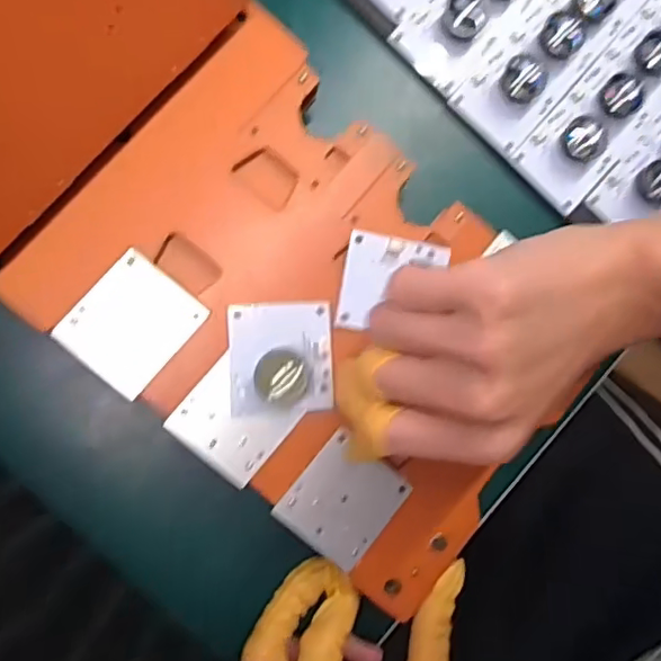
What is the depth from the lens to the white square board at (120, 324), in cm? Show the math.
Edge pixels: (171, 277), (89, 369)
Physical span across the view ≈ 5.3 cm
Span in pixels = sqrt((171 - 89)^2 + (369 - 277)^2) = 123 px
Focal length ≈ 640 px
Distance = focal length * physical span / span in pixels = 640 * 5.3 / 123 = 27.6 cm
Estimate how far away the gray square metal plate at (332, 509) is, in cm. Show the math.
Edge pixels: (386, 462), (314, 550)
Physical span across the view ≈ 5.0 cm
Span in pixels = sqrt((386 - 314)^2 + (550 - 462)^2) = 114 px
Distance = focal length * physical span / span in pixels = 640 * 5.0 / 114 = 28.1 cm
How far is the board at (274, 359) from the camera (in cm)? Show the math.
Edge pixels: (280, 303), (280, 411)
Physical span across the view ≈ 4.7 cm
Span in pixels = 411 - 303 = 108 px
Distance = focal length * physical span / span in pixels = 640 * 4.7 / 108 = 27.9 cm
